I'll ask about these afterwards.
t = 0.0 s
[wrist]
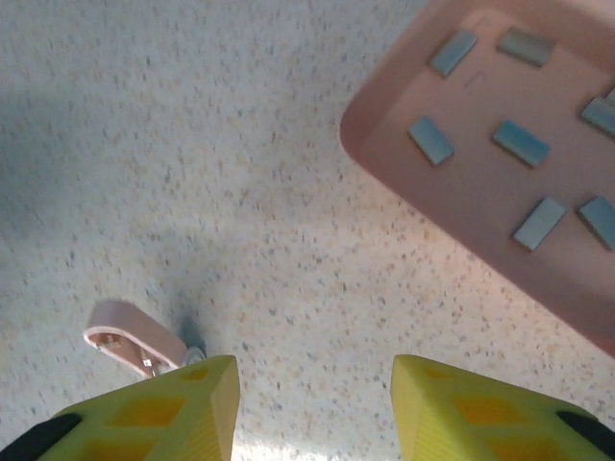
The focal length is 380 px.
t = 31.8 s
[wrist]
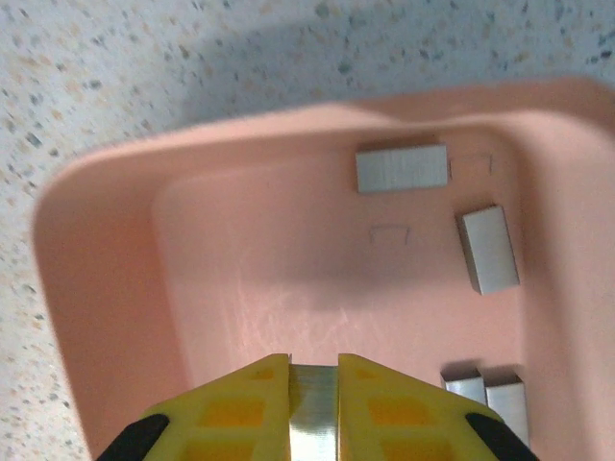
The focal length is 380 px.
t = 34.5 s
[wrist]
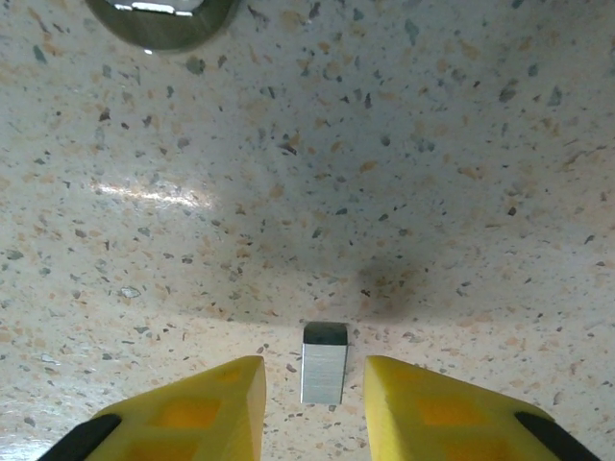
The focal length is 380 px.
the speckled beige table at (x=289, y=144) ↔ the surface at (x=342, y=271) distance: 4 cm.
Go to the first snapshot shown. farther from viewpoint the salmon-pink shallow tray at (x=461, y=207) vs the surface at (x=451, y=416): The salmon-pink shallow tray at (x=461, y=207).
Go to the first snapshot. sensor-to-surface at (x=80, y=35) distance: 27 cm.
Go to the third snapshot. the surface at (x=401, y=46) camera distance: 7 cm.
